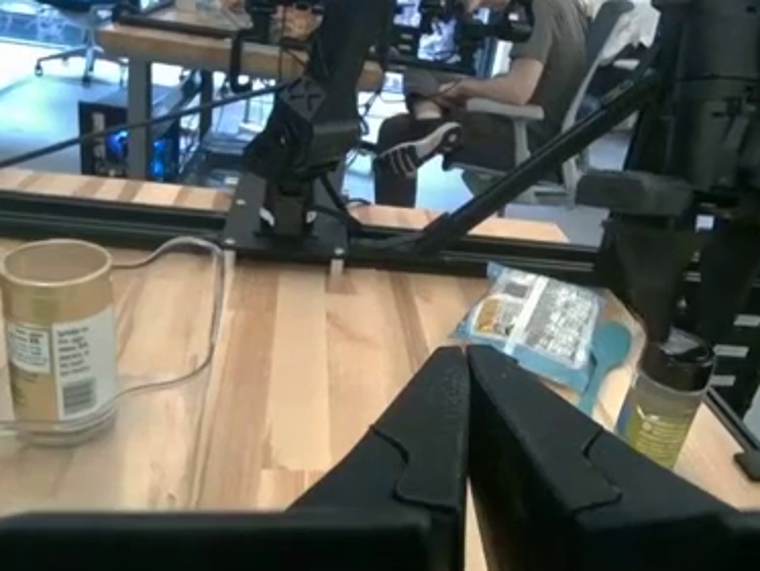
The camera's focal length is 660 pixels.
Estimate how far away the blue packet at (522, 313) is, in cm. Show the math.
Real span: about 9.9 cm
Endpoints: (485, 297), (591, 345)
Apparent span = sqrt((591 - 485)^2 + (345 - 297)^2) = 116 px
Distance from the camera = focal length * real span / apparent span = 660 * 9.9 / 116 = 56.3 cm
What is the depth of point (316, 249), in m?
0.67
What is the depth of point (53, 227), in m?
0.65
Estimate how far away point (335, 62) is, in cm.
57.6
